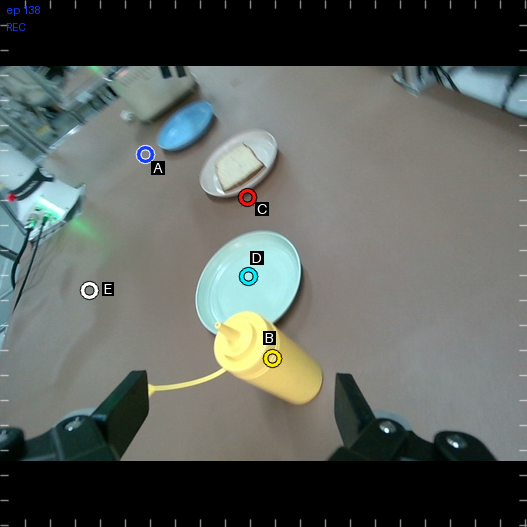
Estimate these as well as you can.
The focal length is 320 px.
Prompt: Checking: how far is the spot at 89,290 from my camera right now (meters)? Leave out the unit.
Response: 0.768

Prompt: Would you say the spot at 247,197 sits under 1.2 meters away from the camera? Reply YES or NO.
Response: YES

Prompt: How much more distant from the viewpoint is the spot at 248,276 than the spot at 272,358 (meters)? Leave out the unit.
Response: 0.257

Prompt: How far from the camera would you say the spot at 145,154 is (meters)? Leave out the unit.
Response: 1.038

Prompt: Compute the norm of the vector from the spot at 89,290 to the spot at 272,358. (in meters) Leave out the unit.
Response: 0.637

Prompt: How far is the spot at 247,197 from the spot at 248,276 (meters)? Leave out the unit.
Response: 0.208

